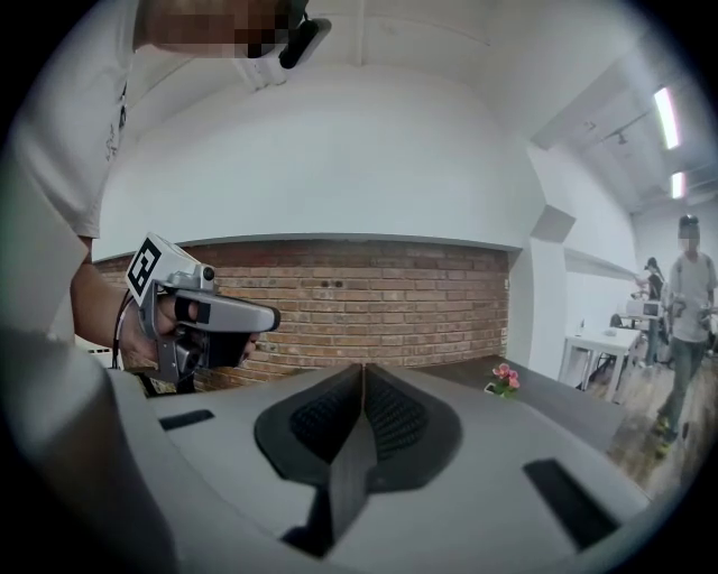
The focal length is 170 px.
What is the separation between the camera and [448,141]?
2.606 feet

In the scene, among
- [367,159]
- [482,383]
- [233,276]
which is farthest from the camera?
[233,276]

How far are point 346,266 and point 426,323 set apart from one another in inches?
20.88

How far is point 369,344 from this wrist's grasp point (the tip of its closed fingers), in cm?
79.5

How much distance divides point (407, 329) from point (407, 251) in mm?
414

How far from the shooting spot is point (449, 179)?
776 mm

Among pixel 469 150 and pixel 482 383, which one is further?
pixel 469 150

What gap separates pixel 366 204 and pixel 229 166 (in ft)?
2.900

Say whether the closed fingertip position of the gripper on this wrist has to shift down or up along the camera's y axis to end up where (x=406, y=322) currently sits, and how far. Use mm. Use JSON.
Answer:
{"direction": "down", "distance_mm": 160}

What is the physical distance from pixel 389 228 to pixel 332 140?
0.606 metres

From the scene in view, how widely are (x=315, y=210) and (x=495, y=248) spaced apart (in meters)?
1.007

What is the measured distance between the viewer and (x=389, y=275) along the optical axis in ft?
2.874

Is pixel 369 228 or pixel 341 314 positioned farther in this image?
pixel 341 314

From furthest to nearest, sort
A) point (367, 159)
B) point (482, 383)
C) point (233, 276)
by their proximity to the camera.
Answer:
point (233, 276) → point (367, 159) → point (482, 383)

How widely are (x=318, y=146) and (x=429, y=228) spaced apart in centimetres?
73.8

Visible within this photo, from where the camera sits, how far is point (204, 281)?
0.169 meters

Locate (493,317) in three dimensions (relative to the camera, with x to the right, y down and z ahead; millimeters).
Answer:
(808, 223, 888)

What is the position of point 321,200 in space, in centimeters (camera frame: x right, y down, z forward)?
(-19.5, -38.7, 74.0)

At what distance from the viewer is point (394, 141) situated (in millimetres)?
777

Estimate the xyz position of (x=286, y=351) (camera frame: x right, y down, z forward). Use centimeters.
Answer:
(-41.2, 37.6, 83.1)

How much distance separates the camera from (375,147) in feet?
2.523

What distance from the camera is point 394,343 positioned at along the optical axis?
2.808 ft

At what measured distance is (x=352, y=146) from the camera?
0.765 metres

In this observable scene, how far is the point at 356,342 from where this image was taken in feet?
2.788

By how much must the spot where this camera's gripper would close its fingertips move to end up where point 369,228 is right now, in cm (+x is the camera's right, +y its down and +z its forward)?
(3.8, -29.6, 63.5)

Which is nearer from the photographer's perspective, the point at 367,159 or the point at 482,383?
the point at 482,383

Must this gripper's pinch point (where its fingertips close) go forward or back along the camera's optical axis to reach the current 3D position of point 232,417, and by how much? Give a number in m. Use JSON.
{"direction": "back", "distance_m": 0.070}
